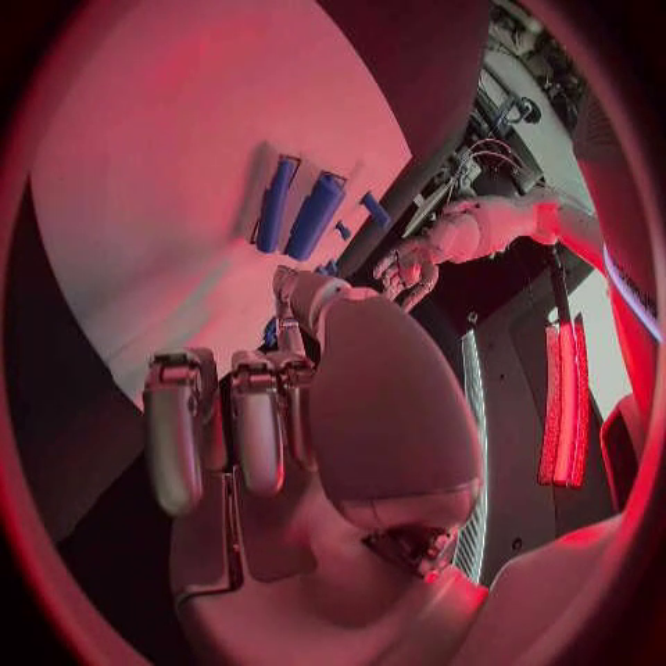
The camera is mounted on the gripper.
Is the point at column 471, row 376 nearer to the camera than the point at column 257, row 140, or the other way round? Use a full sentence.
Answer: In the comparison between the point at column 257, row 140 and the point at column 471, row 376, the closer to the camera is the point at column 257, row 140.
Compare the point at column 192, row 168 with the point at column 182, row 312: which one is closer to the camera? Use a full sentence.
Answer: Weighing the point at column 192, row 168 against the point at column 182, row 312 for camera distance, the nearer is the point at column 192, row 168.
Distance from camera to the point at column 228, row 150: does it exceed 3.9 centimetres? True or false?
Answer: True
Is the point at column 484, row 344 more in the foreground than the point at column 293, row 207? True or false?
Answer: False
